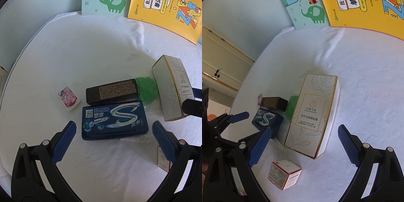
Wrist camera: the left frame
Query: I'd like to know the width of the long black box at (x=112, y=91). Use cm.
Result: 3.0 cm
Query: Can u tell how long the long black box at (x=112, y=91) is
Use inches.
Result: 3.1 in
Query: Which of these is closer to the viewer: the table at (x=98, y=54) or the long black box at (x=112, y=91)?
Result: the long black box
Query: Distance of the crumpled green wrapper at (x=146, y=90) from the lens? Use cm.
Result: 15.8 cm
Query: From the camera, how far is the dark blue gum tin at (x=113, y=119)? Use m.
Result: 0.127 m
